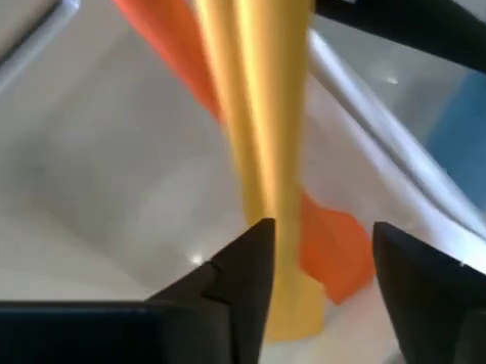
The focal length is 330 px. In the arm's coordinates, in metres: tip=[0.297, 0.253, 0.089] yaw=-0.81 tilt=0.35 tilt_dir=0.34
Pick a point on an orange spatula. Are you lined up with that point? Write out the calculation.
Orange spatula: at (328, 246)
Going straight down, the gripper lands at: (297, 217)
Gap right in the image ≈ 0.017 m
Gap up in the image ≈ -0.017 m
Image right, in the arm's axes = (cos(yaw), sin(yaw)) = (cos(-0.81), sin(-0.81)) = (0.689, -0.724)
Image up, in the arm's axes = (-sin(yaw), cos(yaw)) = (0.724, 0.689)
Move = gap right × image right + gap up × image up = 0.017 × (0.689, -0.724) + (-0.017) × (0.724, 0.689) = (-0.001, -0.024) m
Target = tip + move = (0.297, 0.253) + (-0.001, -0.024) = (0.296, 0.229) m
Length of the move = √((-0.001)² + (-0.024)²) = 0.024 m
Lined up (within 0.02 m)? 0.024 ≥ 0.02, so no
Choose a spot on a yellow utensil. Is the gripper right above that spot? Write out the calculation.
Yellow utensil: at (261, 149)
Going straight down, the gripper lands at: (297, 217)
Gap right in the image ≈ -0.021 m
Gap up in the image ≈ 0.031 m
Image right, in the arm's axes = (cos(yaw), sin(yaw)) = (cos(-0.81), sin(-0.81)) = (0.689, -0.724)
Image up, in the arm's axes = (-sin(yaw), cos(yaw)) = (0.724, 0.689)
Move = gap right × image right + gap up × image up = -0.021 × (0.689, -0.724) + 0.031 × (0.724, 0.689) = (0.008, 0.037) m
Target = tip + move = (0.297, 0.253) + (0.008, 0.037) = (0.305, 0.290) m
Length of the move = √(0.008² + 0.037²) = 0.038 m
Lined up (within 0.02 m)? 0.038 ≥ 0.02, so no
